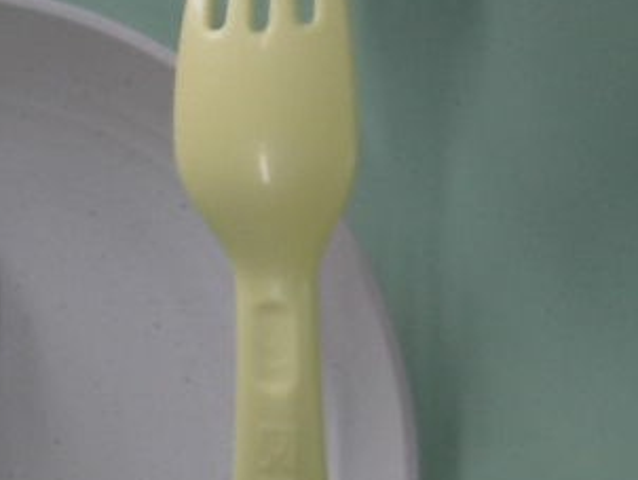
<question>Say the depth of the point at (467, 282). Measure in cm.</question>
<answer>22.6</answer>
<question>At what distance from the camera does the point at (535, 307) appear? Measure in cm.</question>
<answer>22.7</answer>
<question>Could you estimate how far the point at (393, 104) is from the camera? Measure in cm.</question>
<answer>22.4</answer>
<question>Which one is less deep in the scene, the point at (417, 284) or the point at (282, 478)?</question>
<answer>point at (282, 478)</answer>
